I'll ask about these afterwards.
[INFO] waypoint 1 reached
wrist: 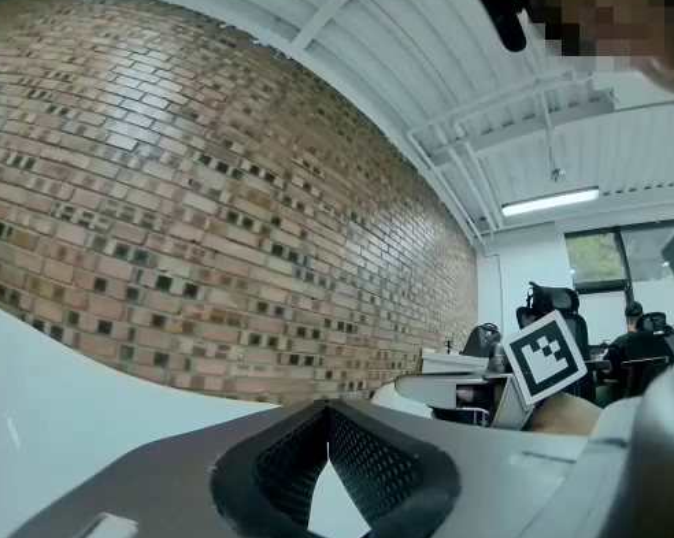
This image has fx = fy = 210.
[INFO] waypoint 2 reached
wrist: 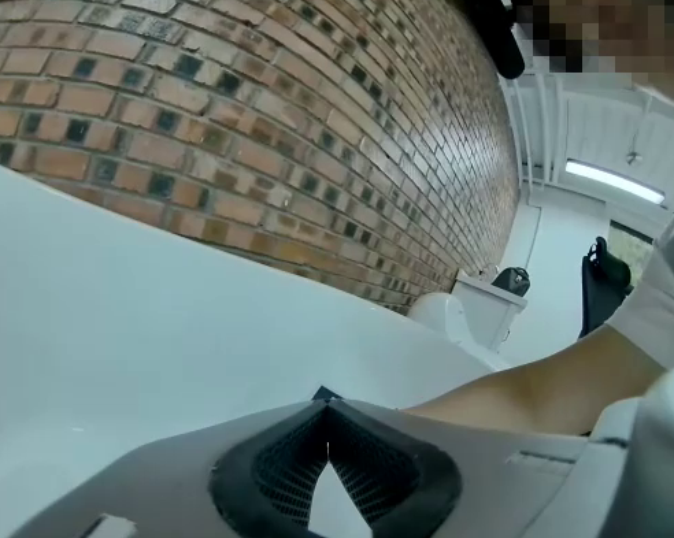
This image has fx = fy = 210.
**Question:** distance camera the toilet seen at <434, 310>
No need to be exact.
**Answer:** 0.8 m.

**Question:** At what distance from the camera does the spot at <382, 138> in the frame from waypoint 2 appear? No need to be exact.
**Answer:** Around 0.6 m.

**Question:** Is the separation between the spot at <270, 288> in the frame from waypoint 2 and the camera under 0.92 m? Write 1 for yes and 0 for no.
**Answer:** 1

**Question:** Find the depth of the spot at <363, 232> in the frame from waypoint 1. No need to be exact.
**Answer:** Close to 1.2 m.

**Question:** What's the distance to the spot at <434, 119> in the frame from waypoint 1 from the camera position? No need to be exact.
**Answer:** Roughly 1.5 m from the viewpoint.

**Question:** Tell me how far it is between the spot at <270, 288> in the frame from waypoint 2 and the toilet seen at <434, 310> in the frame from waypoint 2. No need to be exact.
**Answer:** My estimate is 0.7 m.

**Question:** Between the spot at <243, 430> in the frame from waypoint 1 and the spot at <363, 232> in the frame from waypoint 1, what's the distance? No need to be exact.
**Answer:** Just about 1.1 m.

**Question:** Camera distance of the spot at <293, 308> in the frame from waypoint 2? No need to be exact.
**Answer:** Looks like 0.5 m.

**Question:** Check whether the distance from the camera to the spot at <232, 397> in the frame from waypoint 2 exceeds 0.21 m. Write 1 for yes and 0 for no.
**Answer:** 1

